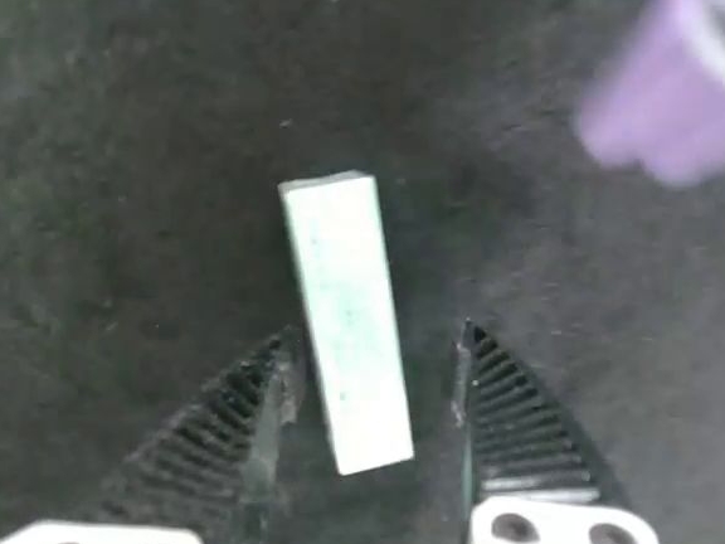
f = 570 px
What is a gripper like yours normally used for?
It is used for grasping and holding objects.
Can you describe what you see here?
A pale green rectangular block lies on a dark surface near two black ridged gripper fingers, with a blurry purple object in the upper right corner.
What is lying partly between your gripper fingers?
A pale, slightly green rectangular block is lying partly between them.
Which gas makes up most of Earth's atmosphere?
Nitrogen makes up most of Earth's atmosphere.
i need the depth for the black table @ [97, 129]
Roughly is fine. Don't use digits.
five inches
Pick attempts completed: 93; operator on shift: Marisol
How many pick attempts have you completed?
You asked about my pick attempts, and I have completed 93.
